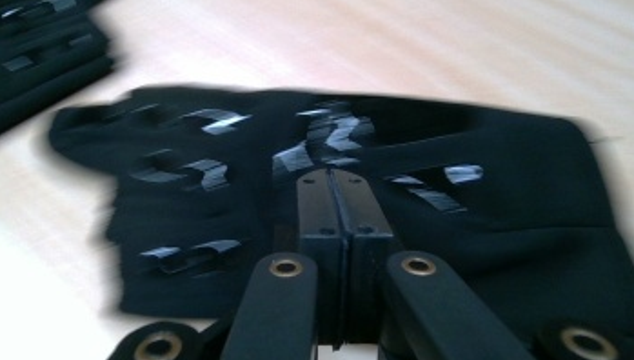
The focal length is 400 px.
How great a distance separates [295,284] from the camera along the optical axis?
2.57 inches

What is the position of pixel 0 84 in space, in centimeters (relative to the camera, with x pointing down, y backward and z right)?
(-4.2, -16.6, -14.0)

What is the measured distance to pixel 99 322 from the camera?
0.13 m

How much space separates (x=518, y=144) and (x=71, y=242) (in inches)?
7.22

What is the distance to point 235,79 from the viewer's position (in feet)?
0.62

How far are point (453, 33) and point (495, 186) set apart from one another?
3.94 inches

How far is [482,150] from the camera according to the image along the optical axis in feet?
0.55

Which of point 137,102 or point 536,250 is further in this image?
point 137,102

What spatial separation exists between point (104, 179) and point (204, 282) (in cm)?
6.8

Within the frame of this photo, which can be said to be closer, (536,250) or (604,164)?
(536,250)

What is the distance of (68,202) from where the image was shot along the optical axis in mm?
150

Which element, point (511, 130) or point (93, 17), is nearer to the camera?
point (511, 130)

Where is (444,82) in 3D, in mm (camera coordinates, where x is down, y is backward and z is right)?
(-48, -197, 62)

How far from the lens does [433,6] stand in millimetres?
227

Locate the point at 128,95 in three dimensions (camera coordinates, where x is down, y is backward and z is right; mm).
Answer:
(-39, -178, -88)

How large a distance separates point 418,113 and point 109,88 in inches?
5.63

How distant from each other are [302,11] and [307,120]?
0.08 meters

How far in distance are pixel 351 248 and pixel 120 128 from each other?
0.13 m

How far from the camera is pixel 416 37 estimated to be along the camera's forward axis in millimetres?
213

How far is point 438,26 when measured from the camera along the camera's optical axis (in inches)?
8.60

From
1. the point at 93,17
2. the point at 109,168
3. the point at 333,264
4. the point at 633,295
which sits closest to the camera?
the point at 333,264

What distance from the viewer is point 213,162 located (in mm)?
161

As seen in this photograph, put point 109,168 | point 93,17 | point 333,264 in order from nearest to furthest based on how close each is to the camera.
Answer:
point 333,264
point 109,168
point 93,17
